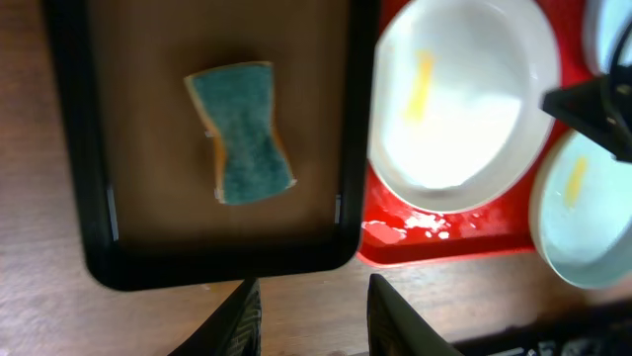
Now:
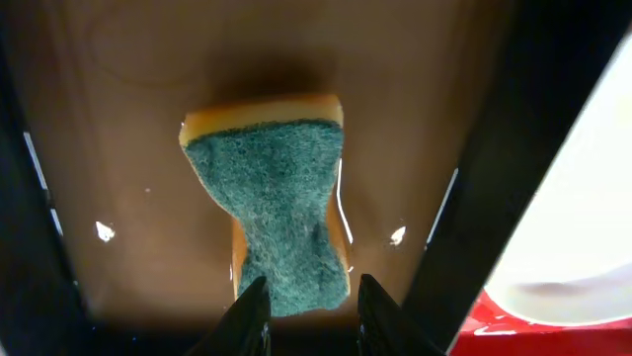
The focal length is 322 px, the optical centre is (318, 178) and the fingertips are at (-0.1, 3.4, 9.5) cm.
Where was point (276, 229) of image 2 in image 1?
[242, 131]
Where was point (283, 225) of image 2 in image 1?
[246, 128]
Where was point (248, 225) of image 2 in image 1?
[226, 130]
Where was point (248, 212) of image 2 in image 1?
[225, 120]
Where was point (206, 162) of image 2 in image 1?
[201, 89]
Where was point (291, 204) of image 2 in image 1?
[249, 114]
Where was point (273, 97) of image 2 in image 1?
[234, 65]
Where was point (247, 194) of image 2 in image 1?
[224, 107]
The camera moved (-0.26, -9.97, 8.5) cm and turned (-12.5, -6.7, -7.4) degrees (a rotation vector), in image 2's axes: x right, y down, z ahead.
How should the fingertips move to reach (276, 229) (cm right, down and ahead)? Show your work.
Same point in image 1: (242, 131)
Lens distortion: small
Without the rotation = (242, 131) rotated by (12.5, 6.7, 7.4) degrees = (289, 50)
Shift in y = 50 − 229 = -179 px
Pixels from centre = 50 − 178 = -128 px
Depth = (focal length × move down − pixels from centre × move ahead) ÷ shift = (322 × (-9.97) − (-128) × 8.5) ÷ (-179) = (-3210.34 − (-1088)) ÷ (-179) = -2122.34 ÷ (-179) = 11.9 cm
Right of the camera = (x − centre x) × depth ÷ focal length = (276 − 318) × 11.9 ÷ 322 = -1.6 cm
Down from the camera = (y − centre y) × depth ÷ focal length = (229 − 178) × 11.9 ÷ 322 = 1.9 cm
Offset = (right, down, depth) − fingertips = (-1.6, 1.9, 11.9) − (-0.1, 3.4, 9.5) = (-1.5, -1.5, 2.4) cm
If I closed now, would that point be between the fingertips? no
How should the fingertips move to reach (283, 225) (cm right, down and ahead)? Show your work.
Same point in image 1: (246, 128)
Lens distortion: small
Without the rotation = (246, 128) rotated by (12.5, 6.7, 7.4) degrees = (293, 47)
Shift in y = 47 − 225 = -178 px
Pixels from centre = 47 − 178 = -131 px
Depth = (focal length × move down − pixels from centre × move ahead) ÷ shift = (322 × (-9.97) − (-131) × 8.5) ÷ (-178) = (-3210.34 − (-1113.5)) ÷ (-178) = -2096.84 ÷ (-178) = 11.8 cm
Right of the camera = (x − centre x) × depth ÷ focal length = (283 − 318) × 11.8 ÷ 322 = -1.3 cm
Down from the camera = (y − centre y) × depth ÷ focal length = (225 − 178) × 11.8 ÷ 322 = 1.7 cm
Offset = (right, down, depth) − fingertips = (-1.3, 1.7, 11.8) − (-0.1, 3.4, 9.5) = (-1.2, -1.7, 2.3) cm
If I closed now, would that point be between the fingertips? no
